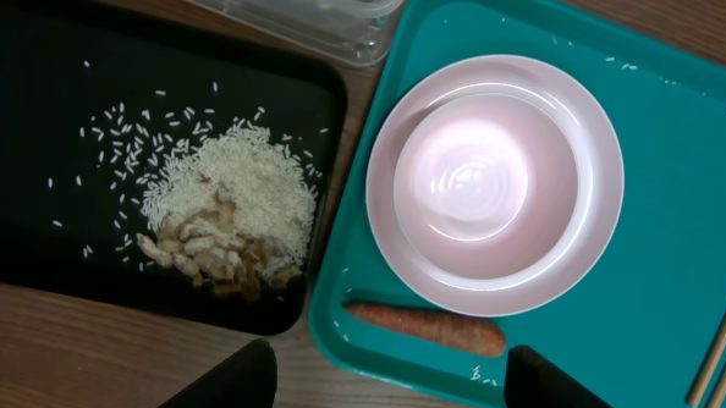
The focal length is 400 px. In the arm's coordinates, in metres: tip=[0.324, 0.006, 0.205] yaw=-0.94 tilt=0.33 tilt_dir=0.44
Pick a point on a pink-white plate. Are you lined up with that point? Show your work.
Pink-white plate: pixel (526, 270)
Spot straight below the gripper: (373, 232)
Error right in the picture ≈ 0.117 m
Error up in the picture ≈ -0.031 m
Picture right, in the arm's axes = (cos(yaw), sin(yaw)) = (cos(-0.94), sin(-0.94)) = (0.590, -0.808)
Picture up, in the arm's axes = (-sin(yaw), cos(yaw)) = (0.808, 0.590)
Move = error right × picture right + error up × picture up = 0.117 × (0.590, -0.808) + (-0.031) × (0.808, 0.590) = (0.044, -0.113) m
New position = tip + move = (0.324, 0.006) + (0.044, -0.113) = (0.368, -0.107) m
Distance to move = √(0.044² + (-0.113)²) = 0.121 m
Lined up (within 0.02 m)? 0.121 ≥ 0.02, so no
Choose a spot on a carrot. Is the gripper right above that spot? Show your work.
Carrot: pixel (466, 334)
Spot straight below the gripper: (373, 232)
Error right in the picture ≈ 0.070 m
Error up in the picture ≈ -0.076 m
Picture right, in the arm's axes = (cos(yaw), sin(yaw)) = (cos(-0.94), sin(-0.94)) = (0.590, -0.808)
Picture up, in the arm's axes = (-sin(yaw), cos(yaw)) = (0.808, 0.590)
Move = error right × picture right + error up × picture up = 0.070 × (0.590, -0.808) + (-0.076) × (0.808, 0.590) = (-0.020, -0.101) m
New position = tip + move = (0.324, 0.006) + (-0.020, -0.101) = (0.304, -0.095) m
Distance to move = √((-0.020)² + (-0.101)²) = 0.103 m
Lined up (within 0.02 m)? 0.103 ≥ 0.02, so no
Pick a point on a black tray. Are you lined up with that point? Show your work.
Black tray: pixel (148, 54)
Spot straight below the gripper: (373, 232)
Error right in the picture ≈ -0.157 m
Error up in the picture ≈ 0.122 m
Picture right, in the arm's axes = (cos(yaw), sin(yaw)) = (cos(-0.94), sin(-0.94)) = (0.590, -0.808)
Picture up, in the arm's axes = (-sin(yaw), cos(yaw)) = (0.808, 0.590)
Move = error right × picture right + error up × picture up = -0.157 × (0.590, -0.808) + 0.122 × (0.808, 0.590) = (0.006, 0.199) m
New position = tip + move = (0.324, 0.006) + (0.006, 0.199) = (0.330, 0.205) m
Distance to move = √(0.006² + 0.199²) = 0.199 m
Lined up (within 0.02 m)? 0.199 ≥ 0.02, so no
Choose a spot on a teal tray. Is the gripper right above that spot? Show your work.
Teal tray: pixel (626, 331)
Spot straight below the gripper: (373, 232)
Error right in the picture ≈ 0.212 m
Error up in the picture ≈ -0.087 m
Picture right, in the arm's axes = (cos(yaw), sin(yaw)) = (cos(-0.94), sin(-0.94)) = (0.590, -0.808)
Picture up, in the arm's axes = (-sin(yaw), cos(yaw)) = (0.808, 0.590)
Move = error right × picture right + error up × picture up = 0.212 × (0.590, -0.808) + (-0.087) × (0.808, 0.590) = (0.055, -0.223) m
New position = tip + move = (0.324, 0.006) + (0.055, -0.223) = (0.379, -0.217) m
Distance to move = √(0.055² + (-0.223)²) = 0.230 m
Lined up (within 0.02 m)? 0.230 ≥ 0.02, so no
